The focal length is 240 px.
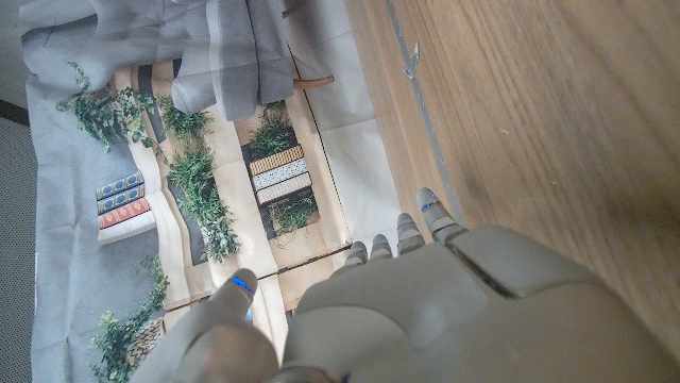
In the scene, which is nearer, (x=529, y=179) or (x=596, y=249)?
(x=596, y=249)

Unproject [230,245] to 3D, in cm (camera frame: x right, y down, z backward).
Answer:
(-25.4, 8.8, -53.9)

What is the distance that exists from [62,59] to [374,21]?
829 mm

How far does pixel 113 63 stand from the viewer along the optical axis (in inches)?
23.01

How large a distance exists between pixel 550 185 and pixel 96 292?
0.784 metres

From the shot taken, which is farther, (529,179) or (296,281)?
(296,281)

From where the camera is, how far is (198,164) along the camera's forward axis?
0.538m

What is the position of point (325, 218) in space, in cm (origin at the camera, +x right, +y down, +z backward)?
(-3.5, 3.1, -52.6)

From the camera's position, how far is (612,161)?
9.3 cm

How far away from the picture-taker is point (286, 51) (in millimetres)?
618

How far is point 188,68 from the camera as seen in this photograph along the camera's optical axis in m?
0.583

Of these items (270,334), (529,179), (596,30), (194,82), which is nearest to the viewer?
(596,30)

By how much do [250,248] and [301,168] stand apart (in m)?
0.201

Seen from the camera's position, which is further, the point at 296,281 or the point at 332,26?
the point at 332,26

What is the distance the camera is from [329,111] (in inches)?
22.16

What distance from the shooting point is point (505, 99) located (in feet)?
0.462

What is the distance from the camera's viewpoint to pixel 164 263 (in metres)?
0.540

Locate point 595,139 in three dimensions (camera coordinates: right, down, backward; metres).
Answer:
(0.105, -0.024, -0.097)

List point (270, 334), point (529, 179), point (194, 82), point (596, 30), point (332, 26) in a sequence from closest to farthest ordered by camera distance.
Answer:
point (596, 30), point (529, 179), point (270, 334), point (194, 82), point (332, 26)

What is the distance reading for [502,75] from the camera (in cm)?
13.9

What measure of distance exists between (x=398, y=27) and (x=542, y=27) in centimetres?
21.1

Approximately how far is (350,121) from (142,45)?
1.918 feet

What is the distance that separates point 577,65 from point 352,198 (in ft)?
1.428
